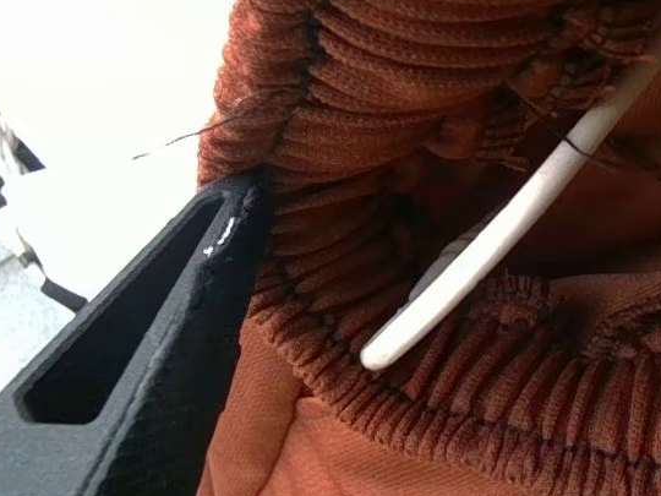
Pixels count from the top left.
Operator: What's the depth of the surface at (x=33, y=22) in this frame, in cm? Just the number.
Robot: 33.4
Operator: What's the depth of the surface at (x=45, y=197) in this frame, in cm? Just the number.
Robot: 38.4
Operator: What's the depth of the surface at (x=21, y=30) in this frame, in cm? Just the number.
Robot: 34.0
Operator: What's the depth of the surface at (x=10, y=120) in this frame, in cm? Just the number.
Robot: 36.6
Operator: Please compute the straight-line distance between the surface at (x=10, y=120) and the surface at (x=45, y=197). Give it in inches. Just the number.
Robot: 1.5
